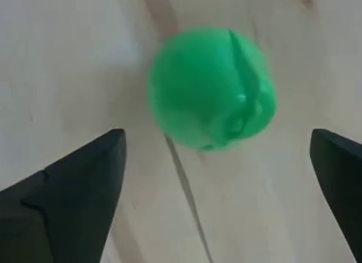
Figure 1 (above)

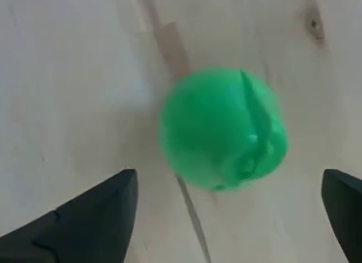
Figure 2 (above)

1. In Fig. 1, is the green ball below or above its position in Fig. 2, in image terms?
above
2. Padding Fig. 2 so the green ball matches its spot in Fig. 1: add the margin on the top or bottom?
bottom
